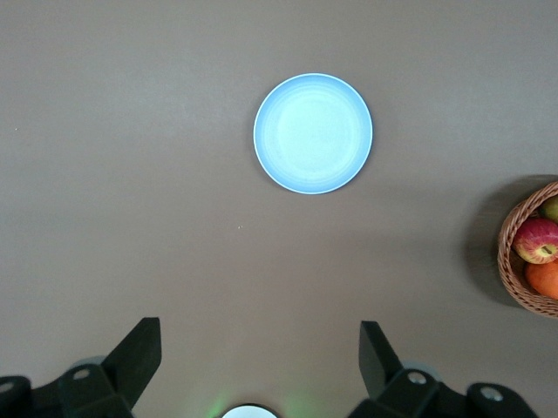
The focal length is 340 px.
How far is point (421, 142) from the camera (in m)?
0.579
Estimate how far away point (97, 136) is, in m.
0.614
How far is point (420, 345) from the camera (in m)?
0.657
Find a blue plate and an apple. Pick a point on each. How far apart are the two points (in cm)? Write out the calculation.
Blue plate: at (312, 126), depth: about 57.9 cm
Apple: at (535, 241), depth: about 52.5 cm
Offset across the image: about 39.6 cm
Depth offset = 57.9 - 52.5 = 5.4 cm
Straight-line distance = sqrt(offset across the image^2 + depth offset^2) = sqrt(39.6^2 + 5.4^2) = 40.0 cm
